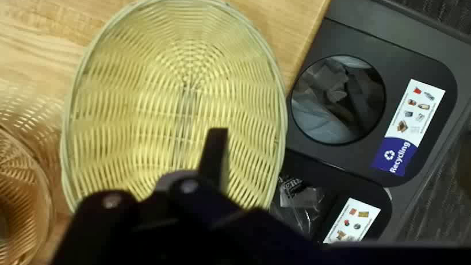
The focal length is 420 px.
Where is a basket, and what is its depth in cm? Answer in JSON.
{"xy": [178, 77], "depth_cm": 35.2}
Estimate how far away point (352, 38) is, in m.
0.82
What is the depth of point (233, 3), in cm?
34.4
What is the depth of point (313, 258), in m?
0.08
